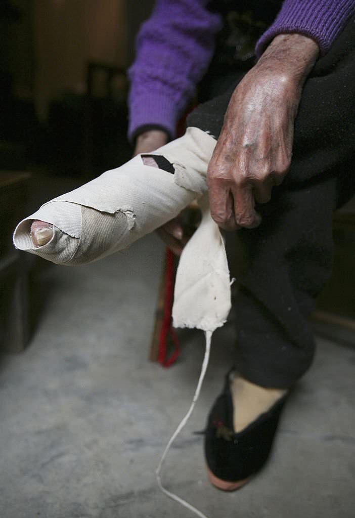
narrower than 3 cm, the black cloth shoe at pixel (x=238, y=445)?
no

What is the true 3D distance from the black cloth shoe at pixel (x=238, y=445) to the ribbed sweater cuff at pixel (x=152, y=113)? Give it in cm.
40

